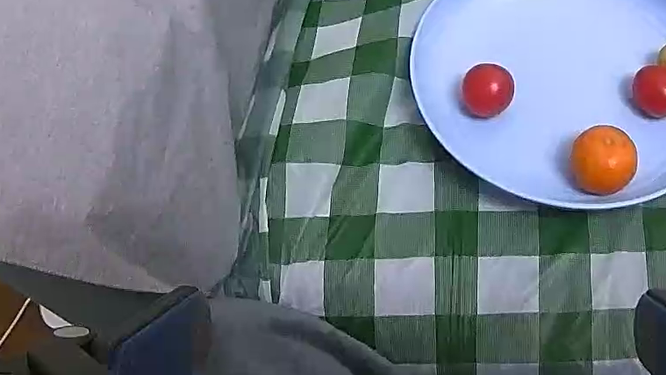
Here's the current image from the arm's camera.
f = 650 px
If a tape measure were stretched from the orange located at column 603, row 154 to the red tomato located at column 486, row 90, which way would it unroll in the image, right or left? left
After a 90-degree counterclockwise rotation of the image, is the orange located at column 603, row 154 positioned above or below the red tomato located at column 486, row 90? above
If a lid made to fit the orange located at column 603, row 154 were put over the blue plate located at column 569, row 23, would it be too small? yes
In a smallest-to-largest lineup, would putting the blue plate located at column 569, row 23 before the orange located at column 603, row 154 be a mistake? yes
